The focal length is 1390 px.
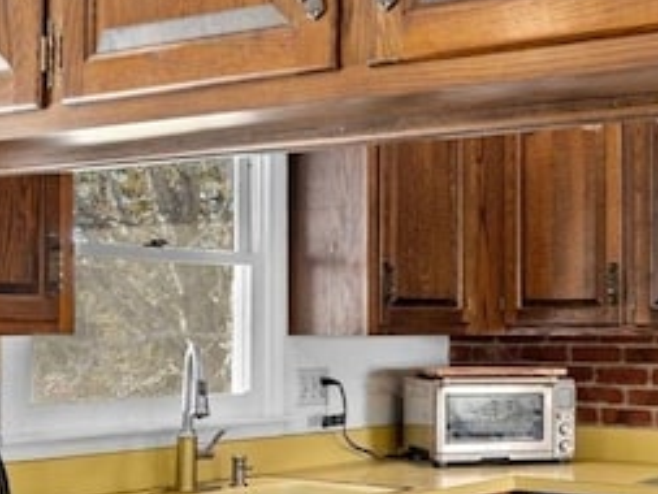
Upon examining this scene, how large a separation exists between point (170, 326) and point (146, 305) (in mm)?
100

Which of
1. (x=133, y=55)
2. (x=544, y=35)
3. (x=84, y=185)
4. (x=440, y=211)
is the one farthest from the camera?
(x=440, y=211)

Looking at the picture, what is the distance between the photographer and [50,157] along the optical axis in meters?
2.28

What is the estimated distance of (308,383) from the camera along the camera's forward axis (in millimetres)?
4060

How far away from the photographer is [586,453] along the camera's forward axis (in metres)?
4.43

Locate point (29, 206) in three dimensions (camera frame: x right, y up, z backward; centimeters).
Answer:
(-61, 8, -289)

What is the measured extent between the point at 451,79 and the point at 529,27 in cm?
11

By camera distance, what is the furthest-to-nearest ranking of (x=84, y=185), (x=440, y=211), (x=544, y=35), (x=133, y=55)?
(x=440, y=211)
(x=84, y=185)
(x=133, y=55)
(x=544, y=35)

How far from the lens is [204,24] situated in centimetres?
181

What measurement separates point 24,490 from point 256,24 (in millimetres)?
1804

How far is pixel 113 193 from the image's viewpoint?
3557 mm

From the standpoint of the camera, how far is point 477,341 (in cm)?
470

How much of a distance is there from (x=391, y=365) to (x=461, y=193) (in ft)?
2.08

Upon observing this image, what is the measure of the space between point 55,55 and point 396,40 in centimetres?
57

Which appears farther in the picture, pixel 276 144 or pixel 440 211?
pixel 440 211

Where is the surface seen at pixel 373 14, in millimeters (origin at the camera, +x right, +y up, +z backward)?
(53, 274, -1655)

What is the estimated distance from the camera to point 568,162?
162 inches

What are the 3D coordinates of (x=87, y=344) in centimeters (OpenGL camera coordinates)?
(-60, -24, -347)

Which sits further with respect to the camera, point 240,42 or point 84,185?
point 84,185

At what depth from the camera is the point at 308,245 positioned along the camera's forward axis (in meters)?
4.01

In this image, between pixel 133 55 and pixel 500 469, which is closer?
pixel 133 55

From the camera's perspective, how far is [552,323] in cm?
413

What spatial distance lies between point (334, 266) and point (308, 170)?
0.30 metres
